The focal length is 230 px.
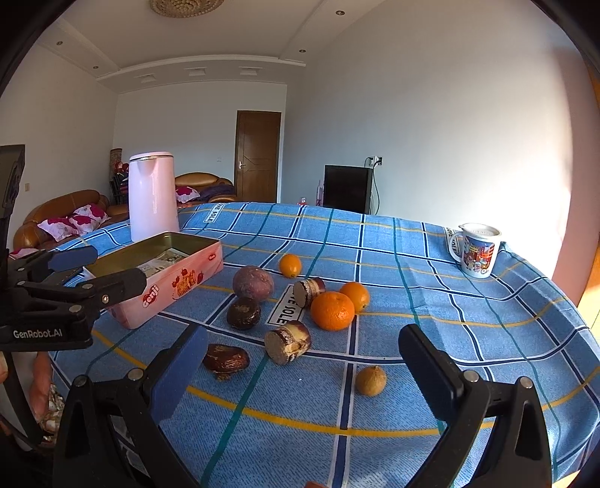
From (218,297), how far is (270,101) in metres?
4.787

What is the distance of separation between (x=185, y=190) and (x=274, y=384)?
3.811m

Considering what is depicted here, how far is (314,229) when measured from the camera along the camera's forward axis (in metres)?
0.528

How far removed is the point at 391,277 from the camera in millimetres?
364

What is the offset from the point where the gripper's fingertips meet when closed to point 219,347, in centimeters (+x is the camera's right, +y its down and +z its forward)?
(-7.1, 3.7, 4.4)

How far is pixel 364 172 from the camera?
164.5cm

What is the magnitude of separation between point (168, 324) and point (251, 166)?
454.4 cm

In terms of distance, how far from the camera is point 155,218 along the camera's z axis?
0.461m

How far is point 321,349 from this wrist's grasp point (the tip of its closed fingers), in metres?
0.099

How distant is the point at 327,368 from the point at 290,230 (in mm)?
382

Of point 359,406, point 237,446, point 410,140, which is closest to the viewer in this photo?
point 237,446

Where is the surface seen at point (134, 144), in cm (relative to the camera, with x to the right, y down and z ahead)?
(-319.9, -217.3, 310.6)

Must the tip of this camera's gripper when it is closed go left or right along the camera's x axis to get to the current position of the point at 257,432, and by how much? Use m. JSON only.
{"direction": "left", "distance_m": 0.033}

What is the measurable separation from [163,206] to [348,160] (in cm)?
204.6

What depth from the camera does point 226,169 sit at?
4048 mm

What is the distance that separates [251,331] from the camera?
0.759 feet

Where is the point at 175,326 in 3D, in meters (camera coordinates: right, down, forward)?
(-0.142, 0.075, 0.221)

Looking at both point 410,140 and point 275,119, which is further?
point 275,119

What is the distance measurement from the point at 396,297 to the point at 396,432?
201mm

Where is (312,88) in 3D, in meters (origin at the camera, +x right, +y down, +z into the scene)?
(0.140, -2.479, 2.701)

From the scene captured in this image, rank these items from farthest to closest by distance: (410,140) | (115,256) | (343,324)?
(410,140), (115,256), (343,324)

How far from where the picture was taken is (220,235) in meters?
0.522

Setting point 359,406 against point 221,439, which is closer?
point 221,439

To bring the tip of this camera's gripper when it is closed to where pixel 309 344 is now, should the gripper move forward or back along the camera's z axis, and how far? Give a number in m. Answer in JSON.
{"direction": "forward", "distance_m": 0.067}

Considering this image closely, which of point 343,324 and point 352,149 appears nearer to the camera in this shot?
point 343,324

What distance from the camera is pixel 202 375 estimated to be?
0.167m

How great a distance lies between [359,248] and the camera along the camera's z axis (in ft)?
1.587
